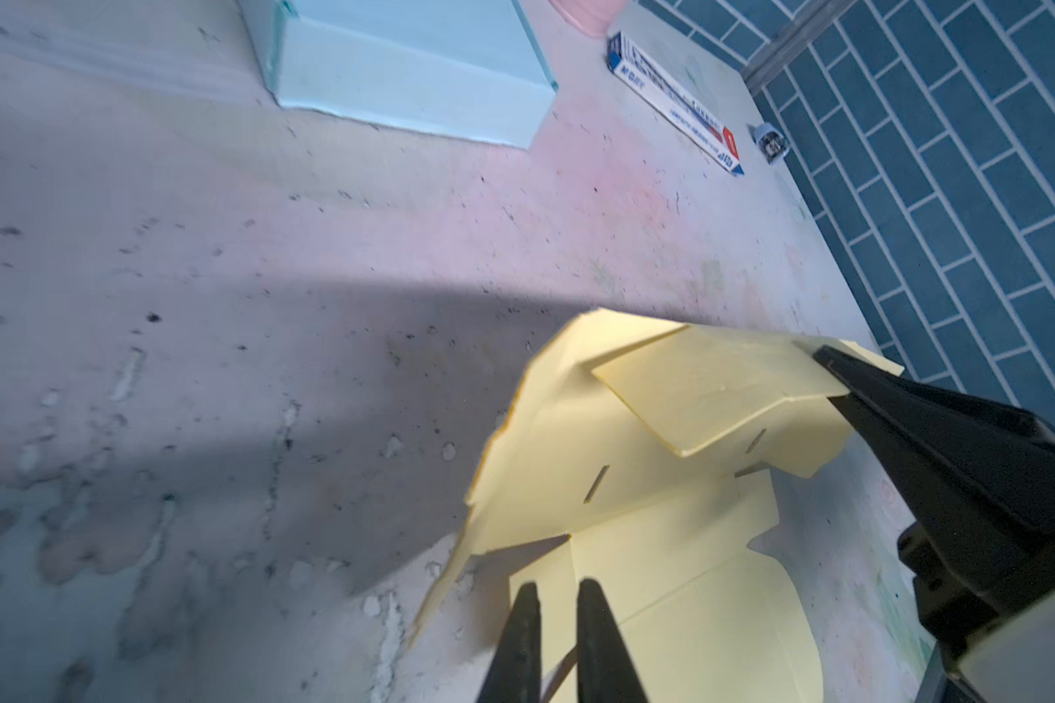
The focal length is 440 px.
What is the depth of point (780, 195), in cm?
61.5
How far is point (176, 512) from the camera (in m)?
0.131
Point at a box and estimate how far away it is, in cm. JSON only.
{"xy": [635, 68], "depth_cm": 43.0}
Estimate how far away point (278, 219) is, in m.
0.182
